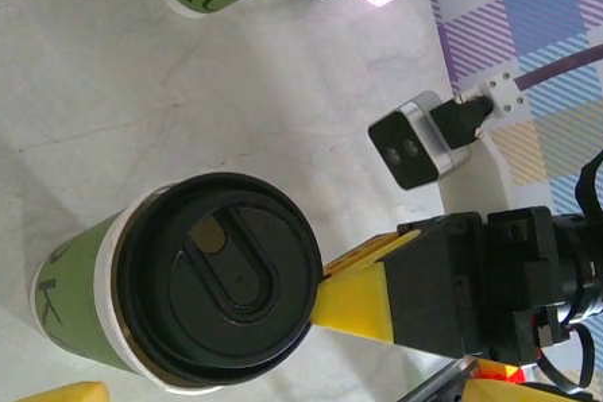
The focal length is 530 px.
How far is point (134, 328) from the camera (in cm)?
19.7
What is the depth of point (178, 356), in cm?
20.1
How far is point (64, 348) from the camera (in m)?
0.28
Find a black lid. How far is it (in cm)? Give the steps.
Pixel: (217, 278)
Edge pixels: (127, 324), (310, 233)
Span in pixels = √((310 - 127)² + (324 - 233)²) = 204 px
Actual span ≈ 8.6 cm
Depth = focal length · actual span / span in pixels = 530 · 8.6 / 204 = 22.3 cm
